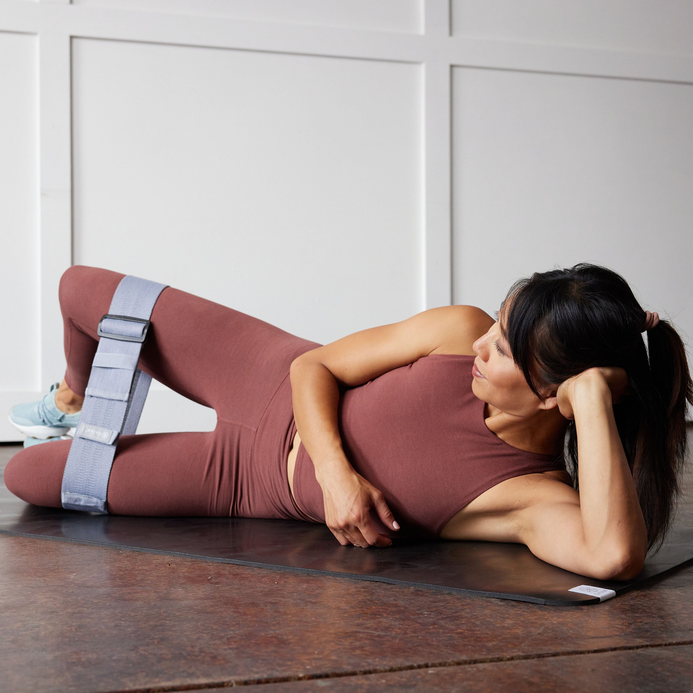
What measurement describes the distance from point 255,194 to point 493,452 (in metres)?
2.74

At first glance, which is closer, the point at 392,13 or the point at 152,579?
the point at 152,579

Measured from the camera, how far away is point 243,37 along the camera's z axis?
3.75 metres

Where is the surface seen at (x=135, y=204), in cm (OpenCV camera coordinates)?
(-102, -69, 366)

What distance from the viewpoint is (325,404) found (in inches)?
55.9

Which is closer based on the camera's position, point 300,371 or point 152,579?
point 152,579

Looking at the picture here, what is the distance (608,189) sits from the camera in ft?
14.0

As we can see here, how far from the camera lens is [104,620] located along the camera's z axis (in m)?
0.99

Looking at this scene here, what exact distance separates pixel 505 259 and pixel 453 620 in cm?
332

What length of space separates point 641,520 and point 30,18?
351cm

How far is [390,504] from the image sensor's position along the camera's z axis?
138 cm

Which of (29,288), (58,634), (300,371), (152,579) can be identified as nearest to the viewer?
(58,634)

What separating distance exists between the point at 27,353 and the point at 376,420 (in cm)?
267

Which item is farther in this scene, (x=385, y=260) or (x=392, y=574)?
(x=385, y=260)

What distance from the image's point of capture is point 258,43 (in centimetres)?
376

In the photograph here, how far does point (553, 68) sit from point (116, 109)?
233cm

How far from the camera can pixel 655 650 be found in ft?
2.97

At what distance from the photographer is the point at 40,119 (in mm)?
3523

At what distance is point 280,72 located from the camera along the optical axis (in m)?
3.81

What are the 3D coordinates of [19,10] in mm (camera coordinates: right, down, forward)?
(-1505, -1549, 3476)

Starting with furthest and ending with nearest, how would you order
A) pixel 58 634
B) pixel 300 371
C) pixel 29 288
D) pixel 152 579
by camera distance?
pixel 29 288, pixel 300 371, pixel 152 579, pixel 58 634

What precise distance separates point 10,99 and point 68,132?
293 mm

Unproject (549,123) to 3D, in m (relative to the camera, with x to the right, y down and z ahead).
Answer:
(1.12, -1.23, 4.16)
